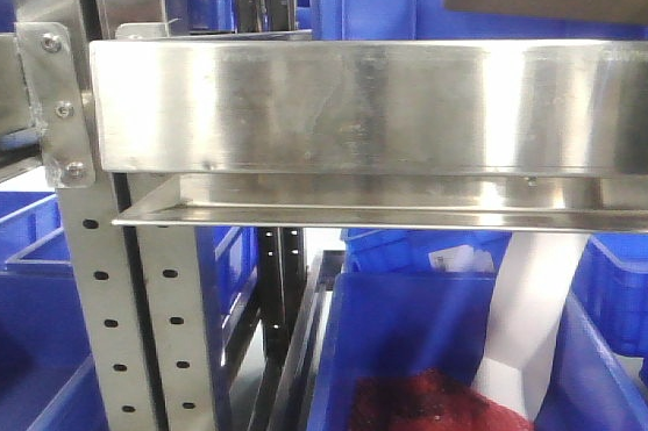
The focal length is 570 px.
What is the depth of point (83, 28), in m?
0.411
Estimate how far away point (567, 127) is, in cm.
29.1
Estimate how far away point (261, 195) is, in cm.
34.3
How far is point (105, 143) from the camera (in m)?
0.307
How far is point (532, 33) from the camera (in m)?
0.530
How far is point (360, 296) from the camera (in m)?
0.921
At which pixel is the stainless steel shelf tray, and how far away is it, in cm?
(520, 135), 29.3 cm
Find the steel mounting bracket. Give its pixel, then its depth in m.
(50, 70), 0.419 m
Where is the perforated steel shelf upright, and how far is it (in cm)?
(146, 331), 51.4 cm
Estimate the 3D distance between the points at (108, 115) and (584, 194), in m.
0.268
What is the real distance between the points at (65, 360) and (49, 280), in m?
0.146
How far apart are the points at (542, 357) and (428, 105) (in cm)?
68.7
